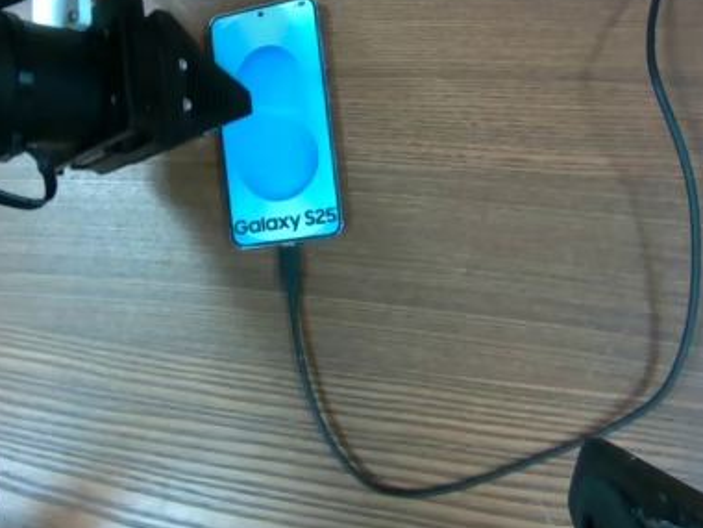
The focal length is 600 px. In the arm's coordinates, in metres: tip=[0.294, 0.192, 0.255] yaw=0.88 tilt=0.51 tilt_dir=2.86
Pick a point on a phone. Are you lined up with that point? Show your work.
Phone: pixel (265, 36)
Going straight down, the gripper lands at: (382, 320)
Offset right in the picture ~ -0.070 m
Offset up in the picture ~ 0.172 m
Picture right, in the arm's axes = (cos(yaw), sin(yaw)) = (cos(0.88), sin(0.88)) = (0.637, 0.771)
Picture up, in the arm's axes = (-sin(yaw), cos(yaw)) = (-0.771, 0.637)
Move = offset right * picture right + offset up * picture up = -0.070 * (0.637, 0.771) + 0.172 * (-0.771, 0.637) = (-0.177, 0.056) m
Target = tip + move = (0.294, 0.192) + (-0.177, 0.056) = (0.117, 0.248) m
Length of the move = sqrt((-0.177)**2 + 0.056**2) = 0.186 m
Lined up (within 0.02 m)? 0.186 >= 0.02, so no
